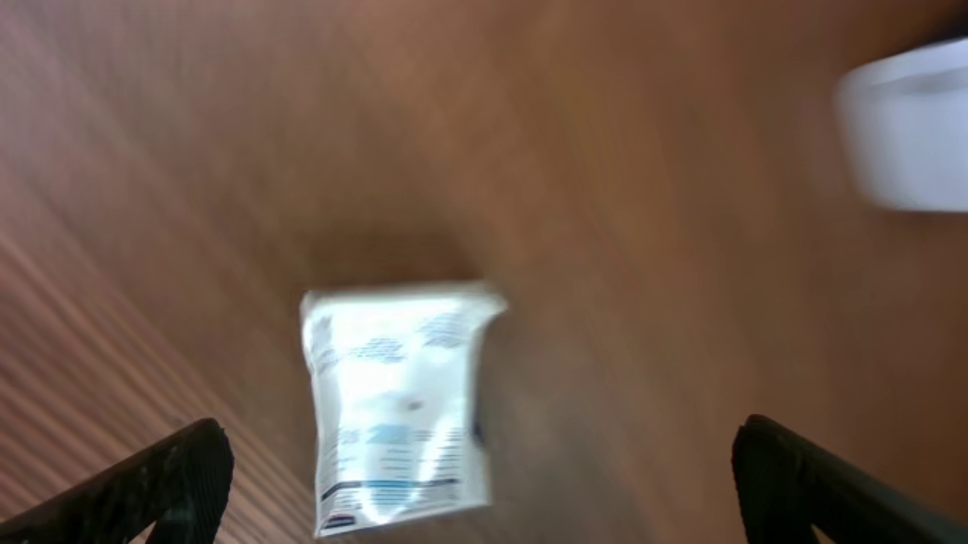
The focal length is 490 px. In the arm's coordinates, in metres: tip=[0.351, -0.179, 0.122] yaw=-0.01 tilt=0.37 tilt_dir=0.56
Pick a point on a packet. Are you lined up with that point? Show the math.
Packet: at (390, 340)
Spot straight below the gripper: (387, 272)
Error right in the picture: about -0.003 m
Error up in the picture: about -0.023 m
Picture right, in the arm's axes = (cos(yaw), sin(yaw)) = (cos(-0.01), sin(-0.01)) = (1.000, -0.010)
Picture up, in the arm's axes = (-sin(yaw), cos(yaw)) = (0.010, 1.000)
Move = error right * picture right + error up * picture up = -0.003 * (1.000, -0.010) + (-0.023) * (0.010, 1.000) = (-0.003, -0.023) m
Goal = tip + move = (0.351, -0.179) + (-0.003, -0.023) = (0.348, -0.202) m
Length of the move = sqrt((-0.003)^2 + (-0.023)^2) = 0.023 m
Lined up (within 0.02 m)? 0.023 >= 0.02, so no
